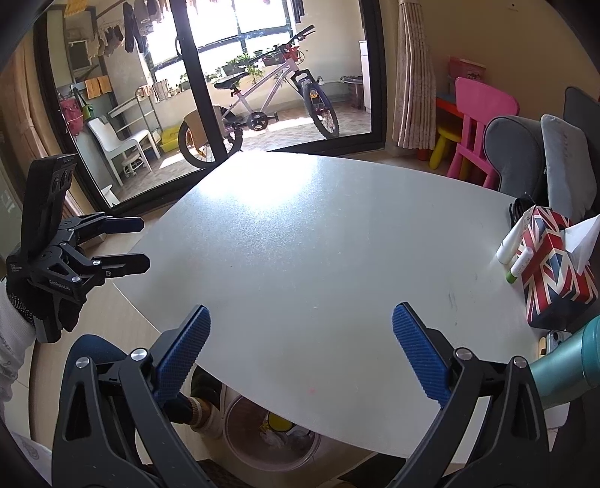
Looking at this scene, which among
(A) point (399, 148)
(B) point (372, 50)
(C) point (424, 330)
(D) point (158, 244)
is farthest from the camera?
(A) point (399, 148)

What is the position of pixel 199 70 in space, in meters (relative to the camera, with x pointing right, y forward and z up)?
(-0.561, 0.924, 0.962)

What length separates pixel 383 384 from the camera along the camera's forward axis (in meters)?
0.21

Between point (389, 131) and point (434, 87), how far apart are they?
1.603ft

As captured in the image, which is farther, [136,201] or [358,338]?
[136,201]

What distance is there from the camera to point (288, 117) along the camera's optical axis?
229.5cm

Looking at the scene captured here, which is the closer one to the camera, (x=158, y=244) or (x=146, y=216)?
(x=158, y=244)

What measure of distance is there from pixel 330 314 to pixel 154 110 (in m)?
3.23

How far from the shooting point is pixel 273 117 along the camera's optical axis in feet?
5.01

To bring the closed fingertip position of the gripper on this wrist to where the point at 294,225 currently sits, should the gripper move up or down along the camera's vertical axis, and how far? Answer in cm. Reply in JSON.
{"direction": "up", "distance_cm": 6.9}

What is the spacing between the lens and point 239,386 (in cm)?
22.9

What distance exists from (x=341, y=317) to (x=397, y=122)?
1.36 metres

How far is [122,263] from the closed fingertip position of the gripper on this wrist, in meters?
0.15

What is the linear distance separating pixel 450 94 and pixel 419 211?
1315 millimetres

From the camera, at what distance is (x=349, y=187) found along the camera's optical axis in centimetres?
46.0

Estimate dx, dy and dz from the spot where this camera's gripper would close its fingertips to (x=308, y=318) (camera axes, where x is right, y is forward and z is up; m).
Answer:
(0.009, 0.152, -0.058)

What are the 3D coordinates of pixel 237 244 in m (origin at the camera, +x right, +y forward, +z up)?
(-0.110, 0.396, -0.001)

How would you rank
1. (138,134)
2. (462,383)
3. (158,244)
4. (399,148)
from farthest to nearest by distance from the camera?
(138,134) > (399,148) > (158,244) > (462,383)

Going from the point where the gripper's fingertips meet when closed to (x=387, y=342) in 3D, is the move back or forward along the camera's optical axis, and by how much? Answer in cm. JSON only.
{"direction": "forward", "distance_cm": 11.2}

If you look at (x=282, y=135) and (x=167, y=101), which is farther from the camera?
(x=167, y=101)

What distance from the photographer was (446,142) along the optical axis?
1.09m

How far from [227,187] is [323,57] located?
99.23 inches

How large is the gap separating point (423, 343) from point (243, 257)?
1.072ft

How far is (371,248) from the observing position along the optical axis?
34.3 centimetres

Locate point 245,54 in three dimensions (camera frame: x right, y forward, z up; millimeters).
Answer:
(-642, 1983, 2218)

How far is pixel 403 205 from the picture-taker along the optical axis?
401 mm

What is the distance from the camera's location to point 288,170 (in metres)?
0.55
